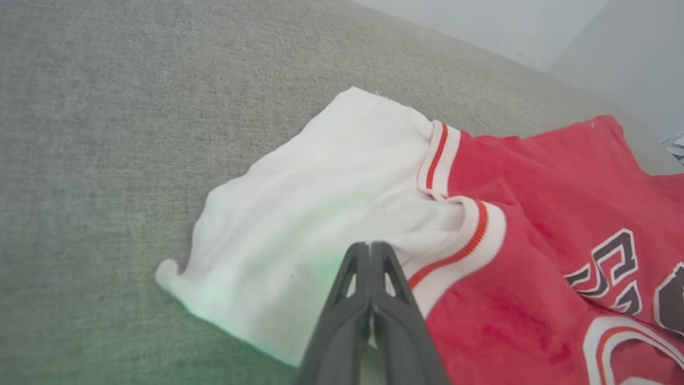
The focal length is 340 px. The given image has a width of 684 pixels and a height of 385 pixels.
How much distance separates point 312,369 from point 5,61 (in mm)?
172

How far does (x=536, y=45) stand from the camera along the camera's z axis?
61.4 centimetres

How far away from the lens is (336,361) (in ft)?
0.205

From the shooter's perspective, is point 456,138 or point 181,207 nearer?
point 181,207

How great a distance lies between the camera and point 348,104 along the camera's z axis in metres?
0.178

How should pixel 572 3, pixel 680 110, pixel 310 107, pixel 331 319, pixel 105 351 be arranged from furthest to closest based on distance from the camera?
pixel 680 110 > pixel 572 3 > pixel 310 107 > pixel 105 351 > pixel 331 319

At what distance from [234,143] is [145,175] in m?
0.036

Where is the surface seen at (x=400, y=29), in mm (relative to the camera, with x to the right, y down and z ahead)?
(50, -139, 289)

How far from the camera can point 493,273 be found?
0.135 metres

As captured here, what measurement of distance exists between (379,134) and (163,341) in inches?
4.75

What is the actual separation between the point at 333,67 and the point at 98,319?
0.169m

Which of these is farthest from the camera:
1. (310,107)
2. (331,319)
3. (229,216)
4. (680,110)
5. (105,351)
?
(680,110)

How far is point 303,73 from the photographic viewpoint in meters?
0.197

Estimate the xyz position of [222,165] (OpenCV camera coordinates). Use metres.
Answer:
(-0.048, -0.011, 0.143)

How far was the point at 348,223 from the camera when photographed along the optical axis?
13.3 centimetres

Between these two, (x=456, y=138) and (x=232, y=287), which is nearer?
(x=232, y=287)

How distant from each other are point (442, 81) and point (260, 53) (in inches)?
5.27

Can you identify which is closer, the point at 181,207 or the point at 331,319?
the point at 331,319

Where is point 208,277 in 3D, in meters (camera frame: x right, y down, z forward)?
(-0.042, 0.027, 0.112)

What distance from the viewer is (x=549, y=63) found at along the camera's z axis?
66.2 cm

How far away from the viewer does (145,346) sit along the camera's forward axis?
0.102 meters

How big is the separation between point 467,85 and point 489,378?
0.705ft

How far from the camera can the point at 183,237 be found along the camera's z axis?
0.122m
